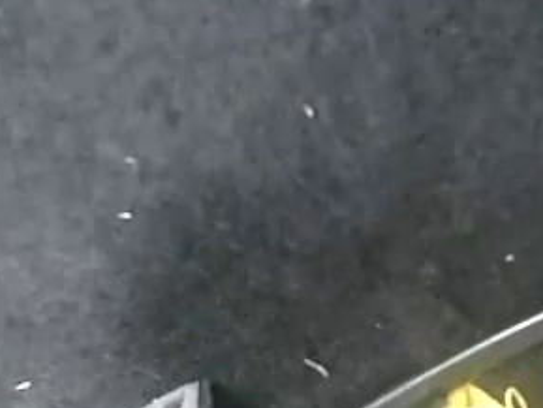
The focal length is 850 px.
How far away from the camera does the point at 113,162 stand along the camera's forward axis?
0.108 meters

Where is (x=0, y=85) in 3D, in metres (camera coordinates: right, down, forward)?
(-0.032, -0.014, 0.106)

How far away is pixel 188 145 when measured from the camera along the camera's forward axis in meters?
0.108

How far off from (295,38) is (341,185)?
0.019m

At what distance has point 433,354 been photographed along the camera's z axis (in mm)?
115

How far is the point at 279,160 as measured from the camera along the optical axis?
0.109 metres

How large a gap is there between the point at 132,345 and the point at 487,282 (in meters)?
0.048

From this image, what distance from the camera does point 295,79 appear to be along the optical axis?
106 mm

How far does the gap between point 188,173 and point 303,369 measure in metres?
0.031

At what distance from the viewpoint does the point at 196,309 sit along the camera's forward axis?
0.370ft

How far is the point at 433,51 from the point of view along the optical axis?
0.348 ft

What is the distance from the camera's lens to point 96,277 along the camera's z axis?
0.112 metres

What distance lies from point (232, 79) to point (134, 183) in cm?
1.8

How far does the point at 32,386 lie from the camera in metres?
0.115

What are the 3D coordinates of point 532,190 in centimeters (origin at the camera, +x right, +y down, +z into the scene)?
(3.4, -0.2, 11.0)

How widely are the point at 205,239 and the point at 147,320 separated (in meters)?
0.014

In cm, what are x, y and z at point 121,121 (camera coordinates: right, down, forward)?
(-1.8, -1.0, 10.7)
